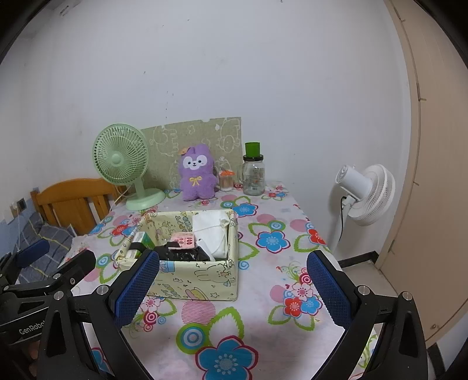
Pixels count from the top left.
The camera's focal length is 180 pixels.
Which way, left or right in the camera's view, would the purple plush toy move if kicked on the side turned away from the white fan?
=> right
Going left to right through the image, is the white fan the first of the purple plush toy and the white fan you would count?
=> no
